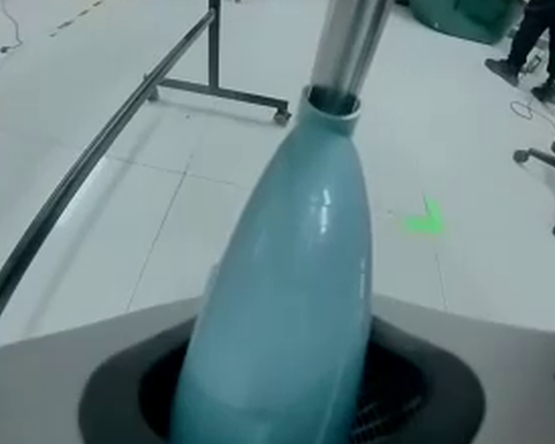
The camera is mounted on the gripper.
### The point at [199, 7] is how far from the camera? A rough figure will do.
Maybe 62 inches.

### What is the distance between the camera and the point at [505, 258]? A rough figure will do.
Close to 35 inches.

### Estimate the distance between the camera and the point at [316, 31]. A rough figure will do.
It's about 62 inches away.

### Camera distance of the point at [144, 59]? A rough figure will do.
The depth is 47 inches.

